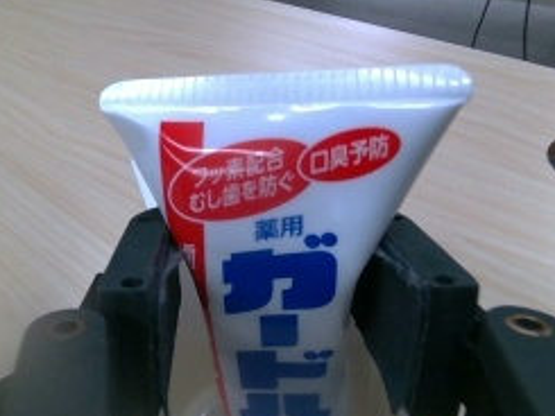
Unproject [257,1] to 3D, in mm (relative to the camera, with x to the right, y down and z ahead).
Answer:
(-19, -189, 452)

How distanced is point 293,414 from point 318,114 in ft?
0.199

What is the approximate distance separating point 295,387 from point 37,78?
373 mm

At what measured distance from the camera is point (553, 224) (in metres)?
0.261

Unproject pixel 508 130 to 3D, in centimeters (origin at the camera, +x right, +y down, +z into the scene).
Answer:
(13.8, -4.7, 31.5)

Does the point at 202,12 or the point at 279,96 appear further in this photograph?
the point at 202,12

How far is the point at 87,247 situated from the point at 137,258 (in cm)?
19.4

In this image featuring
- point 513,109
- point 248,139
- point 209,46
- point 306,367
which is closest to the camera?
point 248,139

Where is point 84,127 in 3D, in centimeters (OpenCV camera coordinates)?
(-13.4, -5.6, 33.0)

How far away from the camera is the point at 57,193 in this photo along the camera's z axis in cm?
28.5

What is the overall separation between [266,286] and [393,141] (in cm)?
3.1

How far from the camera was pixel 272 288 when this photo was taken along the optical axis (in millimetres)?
83

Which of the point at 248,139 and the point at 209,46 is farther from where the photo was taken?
the point at 209,46

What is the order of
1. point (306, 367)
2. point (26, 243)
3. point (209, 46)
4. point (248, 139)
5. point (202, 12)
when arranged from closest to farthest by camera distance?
point (248, 139)
point (306, 367)
point (26, 243)
point (209, 46)
point (202, 12)

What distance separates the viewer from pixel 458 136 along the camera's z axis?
312mm

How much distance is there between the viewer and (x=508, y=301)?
23.1cm

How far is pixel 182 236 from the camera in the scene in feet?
0.261

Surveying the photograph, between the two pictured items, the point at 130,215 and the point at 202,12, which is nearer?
the point at 130,215

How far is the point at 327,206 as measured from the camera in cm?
7.7

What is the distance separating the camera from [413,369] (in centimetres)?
7.8

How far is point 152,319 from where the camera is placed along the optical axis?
7.2 cm

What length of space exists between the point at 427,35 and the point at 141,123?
1.644m
